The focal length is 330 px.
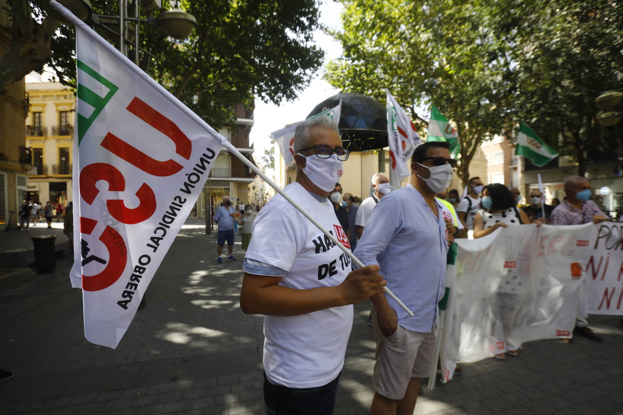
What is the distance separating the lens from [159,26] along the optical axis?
6.44m

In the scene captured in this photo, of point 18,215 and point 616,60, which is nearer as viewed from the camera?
point 616,60

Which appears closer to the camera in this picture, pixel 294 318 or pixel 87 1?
pixel 294 318

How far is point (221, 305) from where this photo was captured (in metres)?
5.98

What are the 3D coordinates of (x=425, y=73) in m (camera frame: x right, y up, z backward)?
(5.70, 6.74, -16.80)

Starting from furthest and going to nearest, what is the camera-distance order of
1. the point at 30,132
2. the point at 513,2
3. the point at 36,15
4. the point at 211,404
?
the point at 30,132, the point at 513,2, the point at 36,15, the point at 211,404

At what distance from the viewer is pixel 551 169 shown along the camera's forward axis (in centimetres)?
2389

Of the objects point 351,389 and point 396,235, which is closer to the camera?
point 396,235

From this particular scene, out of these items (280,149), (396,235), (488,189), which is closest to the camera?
(396,235)

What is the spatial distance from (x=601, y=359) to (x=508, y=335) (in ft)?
3.36

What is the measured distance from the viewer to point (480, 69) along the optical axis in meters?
14.4

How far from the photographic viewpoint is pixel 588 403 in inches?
117

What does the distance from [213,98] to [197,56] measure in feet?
10.1

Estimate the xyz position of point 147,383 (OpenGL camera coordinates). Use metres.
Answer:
(-1.64, -1.77, -3.36)

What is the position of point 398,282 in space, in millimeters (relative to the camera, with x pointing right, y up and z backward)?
(579, -495, -2221)

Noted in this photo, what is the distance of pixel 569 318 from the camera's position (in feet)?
14.1

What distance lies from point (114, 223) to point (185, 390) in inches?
99.7

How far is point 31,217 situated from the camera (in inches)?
1011

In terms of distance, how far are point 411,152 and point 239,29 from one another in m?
9.15

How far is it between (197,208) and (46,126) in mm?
18101

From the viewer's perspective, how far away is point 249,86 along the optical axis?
13930 mm

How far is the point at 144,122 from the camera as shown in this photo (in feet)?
4.70

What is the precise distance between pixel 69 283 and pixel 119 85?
806 centimetres
